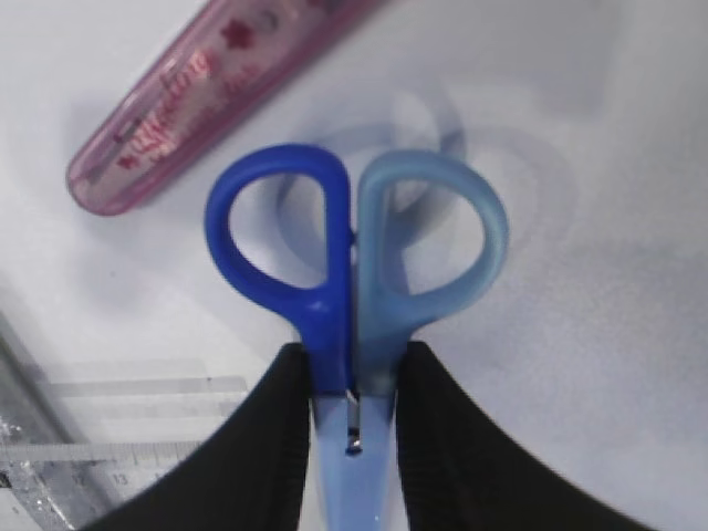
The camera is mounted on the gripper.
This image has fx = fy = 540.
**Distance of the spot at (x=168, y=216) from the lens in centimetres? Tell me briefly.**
Depth: 11.1 centimeters.

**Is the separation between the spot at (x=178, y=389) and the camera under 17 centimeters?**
yes

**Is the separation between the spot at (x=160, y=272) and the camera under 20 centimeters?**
yes

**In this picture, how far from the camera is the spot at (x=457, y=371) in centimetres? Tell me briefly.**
It's roughly 12.6 centimeters from the lens.

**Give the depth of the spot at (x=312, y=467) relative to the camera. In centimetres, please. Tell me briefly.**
Somewhere near 14.4 centimeters.

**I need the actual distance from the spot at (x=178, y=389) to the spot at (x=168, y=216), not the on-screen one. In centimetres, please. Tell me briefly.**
I'd say 4.7 centimeters.

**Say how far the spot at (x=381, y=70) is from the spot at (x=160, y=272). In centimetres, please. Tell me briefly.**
The distance is about 6.3 centimeters.

